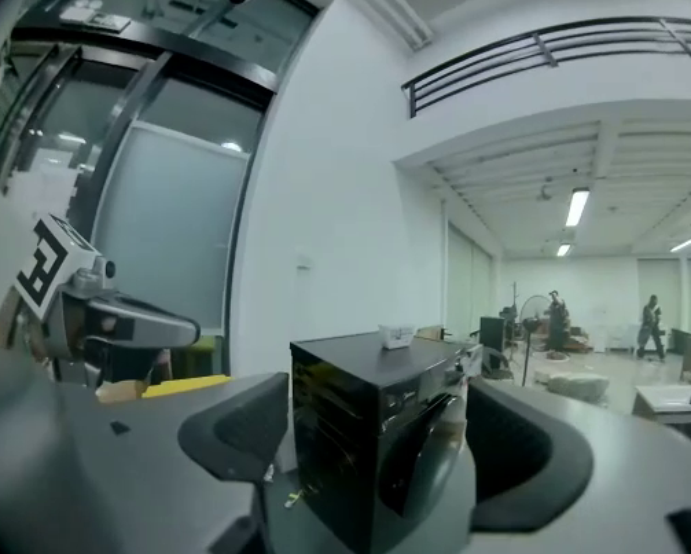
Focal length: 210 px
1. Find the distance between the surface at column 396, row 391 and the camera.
0.48 m
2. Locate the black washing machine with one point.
column 357, row 444
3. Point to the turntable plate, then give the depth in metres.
I don't see any turntable plate in this image.
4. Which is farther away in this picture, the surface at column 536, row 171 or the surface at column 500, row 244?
The surface at column 500, row 244
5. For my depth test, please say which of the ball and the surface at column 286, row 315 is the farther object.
I can't tell, because I don't see any ball.
